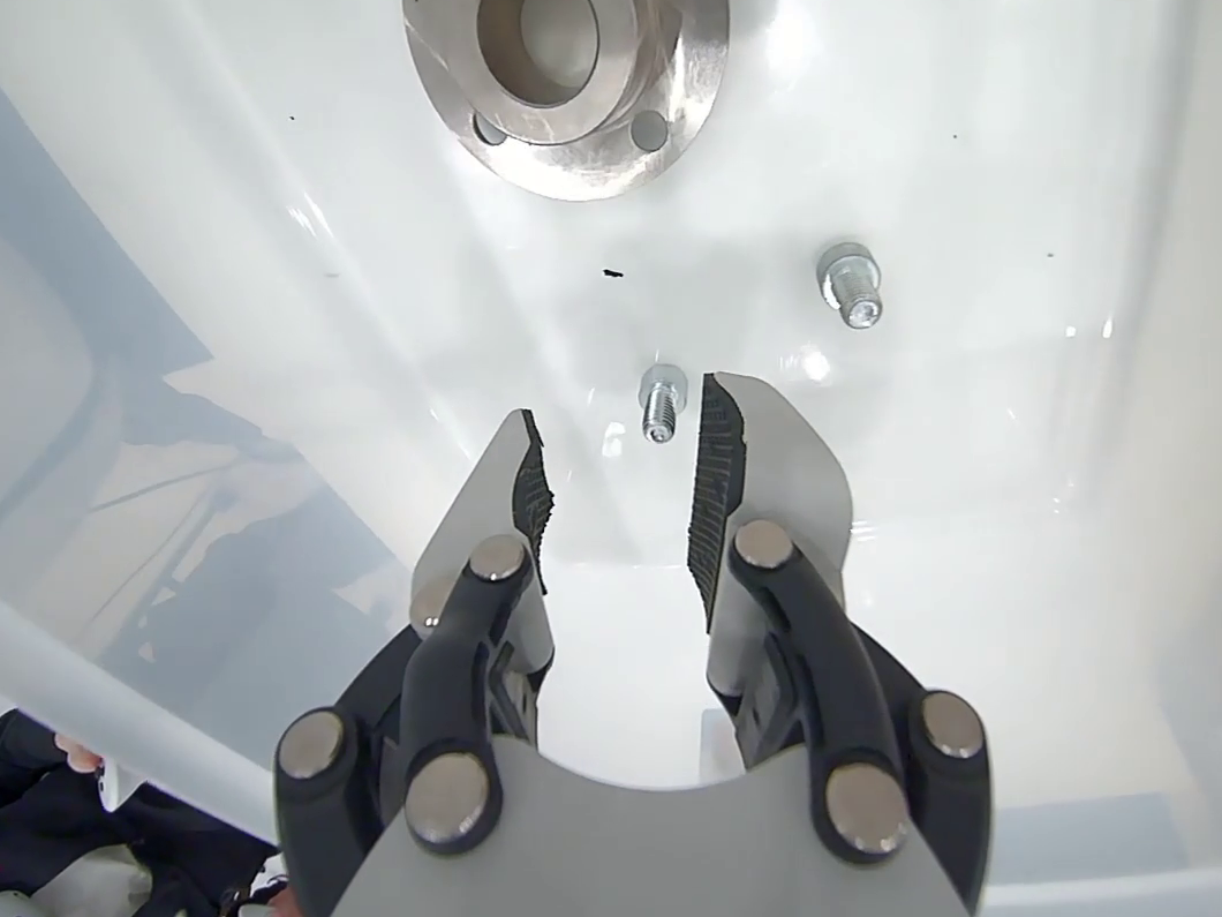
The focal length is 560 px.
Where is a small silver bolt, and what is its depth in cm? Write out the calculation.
Position in the image: (847, 272)
Endpoints: (820, 288), (879, 284)
Span in the image = sqrt((879 - 820)^2 + (288 - 284)^2) = 59 px
True span ≈ 1.2 cm
Depth = focal length * true span / span in the image = 560 * 1.2 / 59 = 11.4 cm
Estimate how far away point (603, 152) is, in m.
0.103
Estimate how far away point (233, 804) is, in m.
0.092
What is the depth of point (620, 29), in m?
0.077
